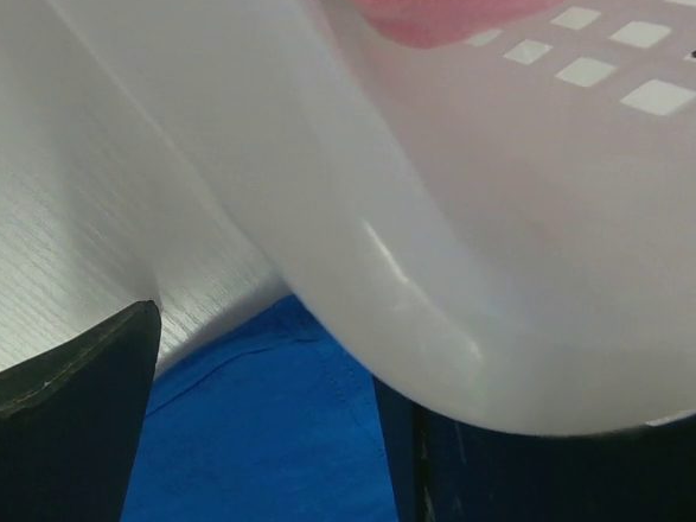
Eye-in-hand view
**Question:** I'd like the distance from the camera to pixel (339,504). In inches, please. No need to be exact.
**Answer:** Depth: 8 inches.

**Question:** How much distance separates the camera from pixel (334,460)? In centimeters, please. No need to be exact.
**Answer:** Pixel (334,460) sits about 19 centimeters away.

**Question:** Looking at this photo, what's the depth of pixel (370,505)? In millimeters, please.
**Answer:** Somewhere near 210 millimeters.

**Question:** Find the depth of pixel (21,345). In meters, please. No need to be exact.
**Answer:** Close to 0.14 meters.

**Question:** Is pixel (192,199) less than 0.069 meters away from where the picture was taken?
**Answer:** No.

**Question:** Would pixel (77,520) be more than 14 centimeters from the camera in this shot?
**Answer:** No.

